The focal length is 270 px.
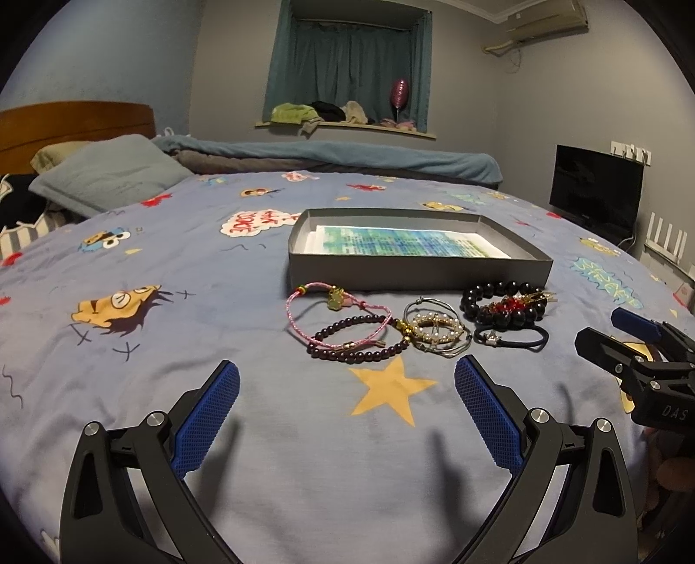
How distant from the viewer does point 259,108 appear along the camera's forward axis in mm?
1862

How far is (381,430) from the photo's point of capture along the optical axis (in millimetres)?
122

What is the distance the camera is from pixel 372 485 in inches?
3.73

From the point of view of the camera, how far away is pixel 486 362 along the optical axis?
6.17 inches

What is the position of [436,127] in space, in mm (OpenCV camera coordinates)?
(822, -1491, 2073)

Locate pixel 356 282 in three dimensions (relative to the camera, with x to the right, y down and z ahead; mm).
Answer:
(8, -4, 237)

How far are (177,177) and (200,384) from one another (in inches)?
42.86

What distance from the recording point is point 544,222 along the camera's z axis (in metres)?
0.605

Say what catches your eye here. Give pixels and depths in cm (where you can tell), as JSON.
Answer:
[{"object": "blue cartoon-print sheet", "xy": [174, 347], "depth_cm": 15.2}, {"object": "shallow grey box", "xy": [417, 271], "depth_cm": 23.5}, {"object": "folded blanket", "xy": [348, 159], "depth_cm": 113.6}, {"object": "TV", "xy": [595, 193]}, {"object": "black hair tie", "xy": [511, 339]}, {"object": "dark purple bead bracelet", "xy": [361, 354]}]

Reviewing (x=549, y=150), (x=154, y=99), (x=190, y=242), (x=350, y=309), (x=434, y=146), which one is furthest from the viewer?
(x=434, y=146)

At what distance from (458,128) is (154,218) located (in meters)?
2.590

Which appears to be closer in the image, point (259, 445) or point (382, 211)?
point (259, 445)

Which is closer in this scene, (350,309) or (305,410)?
(305,410)

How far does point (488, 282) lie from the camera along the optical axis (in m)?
0.247

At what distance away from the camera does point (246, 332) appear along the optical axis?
183 millimetres

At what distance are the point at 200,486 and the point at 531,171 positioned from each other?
2474mm

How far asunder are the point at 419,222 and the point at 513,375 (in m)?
0.307

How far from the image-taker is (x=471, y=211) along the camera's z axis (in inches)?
23.86
